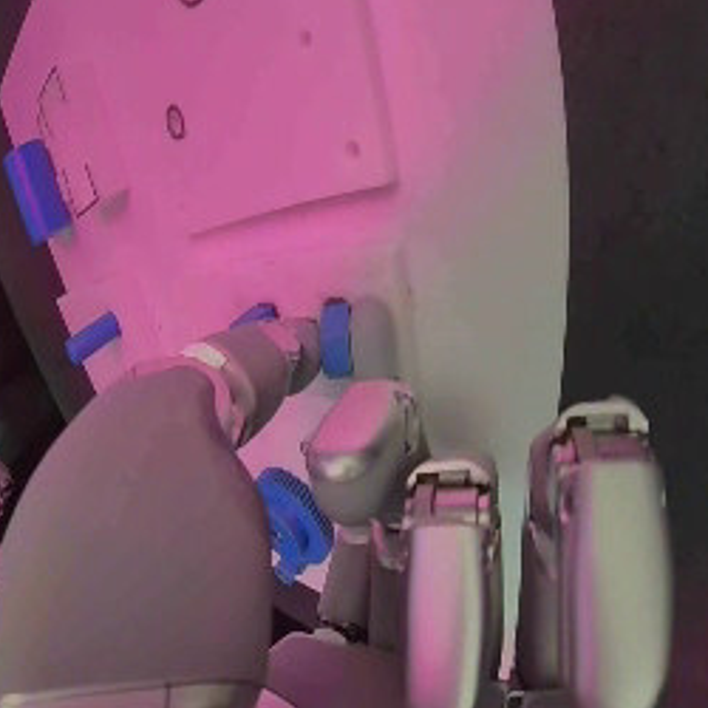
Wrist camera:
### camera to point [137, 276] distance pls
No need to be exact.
221 millimetres

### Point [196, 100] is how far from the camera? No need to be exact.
135 millimetres

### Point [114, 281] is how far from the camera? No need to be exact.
225 millimetres

